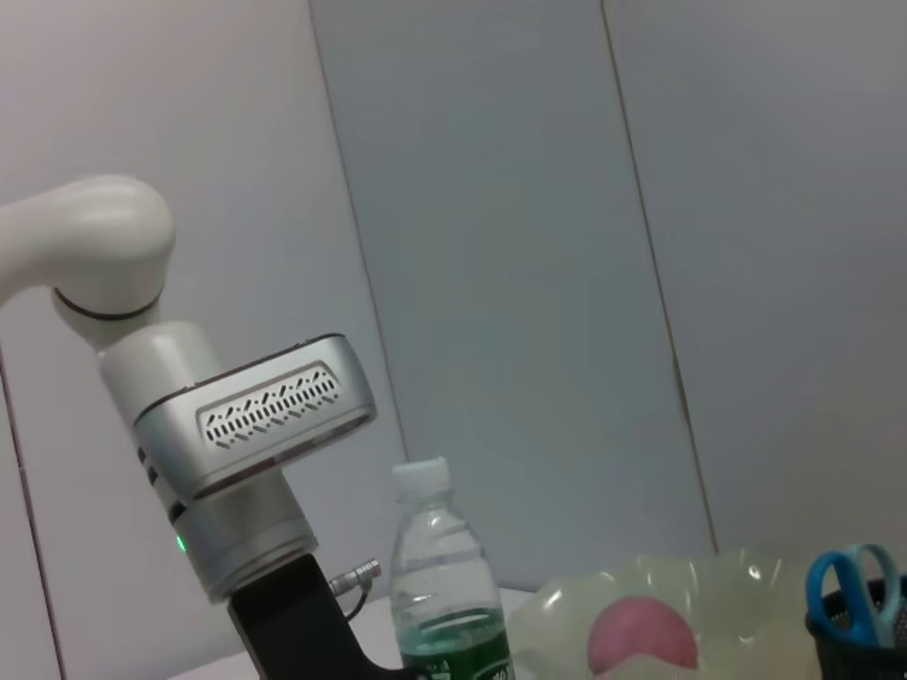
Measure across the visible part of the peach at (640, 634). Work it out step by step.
Physical size ≈ 6.4 cm
Edges: (588, 640), (691, 629)
Apparent size = √((691 − 588)² + (640 − 629)²) = 104 px
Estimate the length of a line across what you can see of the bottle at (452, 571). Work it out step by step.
Physical size ≈ 5.5 cm
Edges: (391, 582), (489, 566)
Apparent size = √((489 − 391)² + (582 − 566)²) = 99 px
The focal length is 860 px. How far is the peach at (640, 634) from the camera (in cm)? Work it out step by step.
Distance from the camera = focal length × physical size ÷ apparent size = 860 × 6.4 ÷ 104 = 52.9 cm
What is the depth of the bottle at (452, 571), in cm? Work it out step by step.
Distance from the camera = focal length × physical size ÷ apparent size = 860 × 5.5 ÷ 99 = 47.8 cm
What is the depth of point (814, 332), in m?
0.567
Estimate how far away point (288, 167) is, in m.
0.952
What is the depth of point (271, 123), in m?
0.948
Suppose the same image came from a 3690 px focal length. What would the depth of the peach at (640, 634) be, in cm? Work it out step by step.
Distance from the camera = focal length × physical size ÷ apparent size = 3690 × 6.4 ÷ 104 = 227.1 cm
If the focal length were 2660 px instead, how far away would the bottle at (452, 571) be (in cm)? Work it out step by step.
Distance from the camera = focal length × physical size ÷ apparent size = 2660 × 5.5 ÷ 99 = 147.8 cm
